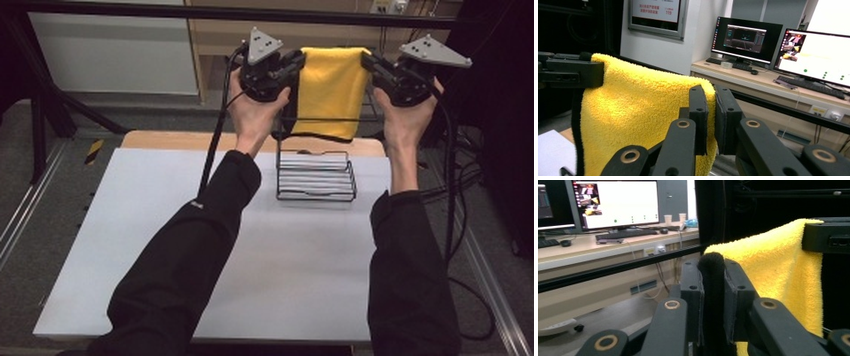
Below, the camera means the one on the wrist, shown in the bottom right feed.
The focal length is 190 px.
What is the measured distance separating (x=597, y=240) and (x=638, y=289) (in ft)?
1.448

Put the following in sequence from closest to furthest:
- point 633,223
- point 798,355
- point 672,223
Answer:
point 798,355
point 633,223
point 672,223

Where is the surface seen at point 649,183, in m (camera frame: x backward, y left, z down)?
(-1.538, 0.365, -0.685)

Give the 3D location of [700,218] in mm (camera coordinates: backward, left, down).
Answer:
(-1272, -43, -329)

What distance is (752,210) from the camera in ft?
4.141

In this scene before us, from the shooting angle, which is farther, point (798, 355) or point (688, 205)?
point (688, 205)

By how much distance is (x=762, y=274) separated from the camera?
0.154 meters

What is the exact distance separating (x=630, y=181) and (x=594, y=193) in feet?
0.937

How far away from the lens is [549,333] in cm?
142.4

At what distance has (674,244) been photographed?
4.828 feet

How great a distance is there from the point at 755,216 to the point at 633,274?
92.4 centimetres

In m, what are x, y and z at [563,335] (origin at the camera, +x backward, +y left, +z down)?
(-1.505, 1.033, 0.536)

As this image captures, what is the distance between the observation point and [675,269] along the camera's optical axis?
155.4 centimetres

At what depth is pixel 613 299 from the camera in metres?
1.314

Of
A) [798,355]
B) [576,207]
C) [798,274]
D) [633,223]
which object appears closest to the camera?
[798,355]

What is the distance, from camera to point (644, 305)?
1.900 m

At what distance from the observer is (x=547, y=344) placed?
1421 millimetres

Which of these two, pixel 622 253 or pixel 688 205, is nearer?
pixel 622 253

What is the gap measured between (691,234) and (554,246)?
3.060 ft

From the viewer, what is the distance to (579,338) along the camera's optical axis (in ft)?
4.824

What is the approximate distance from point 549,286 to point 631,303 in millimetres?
1207

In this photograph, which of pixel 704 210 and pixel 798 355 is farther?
pixel 704 210

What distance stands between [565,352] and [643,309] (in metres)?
0.675
